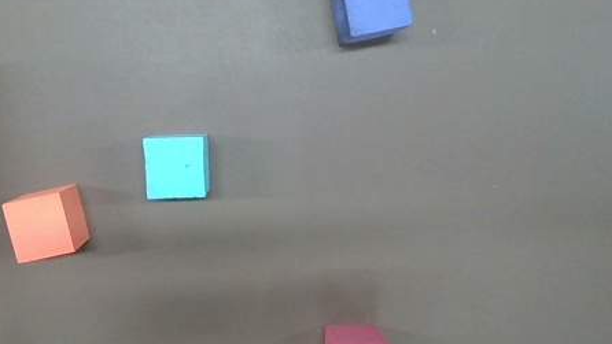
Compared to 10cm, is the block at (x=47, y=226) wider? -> no
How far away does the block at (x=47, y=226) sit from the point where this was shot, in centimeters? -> roughly 52.5cm
